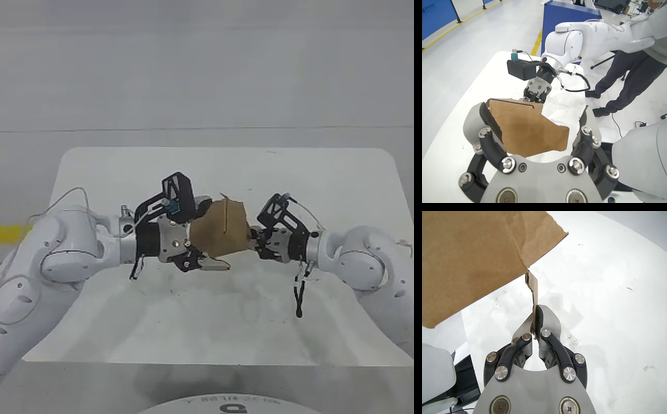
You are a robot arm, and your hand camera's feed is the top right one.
Q1. Please report how much more distance separates the camera from the point at <640, 98> than from the blue cabinet at <567, 17>.
A. 0.66 m B. 0.27 m C. 0.42 m
A1. C.

Q2. What's the z-distance of the point at <517, 4> from the camera?
A. 0.76 m B. 7.40 m C. 3.46 m D. 1.62 m
A2. C.

Q3. How far is the point at <465, 51> from me, looking through this camera?
A. 1.12 m B. 4.06 m C. 2.64 m D. 1.72 m
A3. D.

Q4. From the camera's point of view, is the point at <494, 58> or the point at <486, 5> farther away?
A. the point at <494, 58> B. the point at <486, 5>
A4. B.

